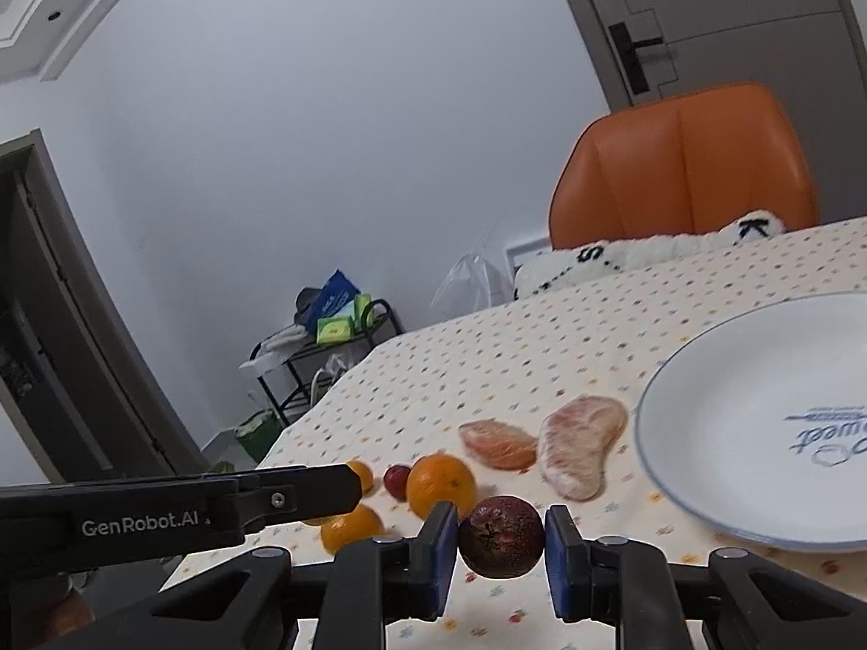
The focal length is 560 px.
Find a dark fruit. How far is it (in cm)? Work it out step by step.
Pixel: (498, 537)
Edge pixels: (500, 496), (500, 578)
Size in the image = 578 - 496 = 82 px
Physical size ≈ 2.0 cm
Depth = focal length * physical size / size in the image = 560 * 2.0 / 82 = 13.7 cm
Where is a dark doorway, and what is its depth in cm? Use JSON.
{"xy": [59, 357], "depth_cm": 242.7}
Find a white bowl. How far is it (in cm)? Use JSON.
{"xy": [844, 420], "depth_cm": 25.6}
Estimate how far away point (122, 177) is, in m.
2.033
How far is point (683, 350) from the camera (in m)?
0.318
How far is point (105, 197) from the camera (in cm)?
210.7
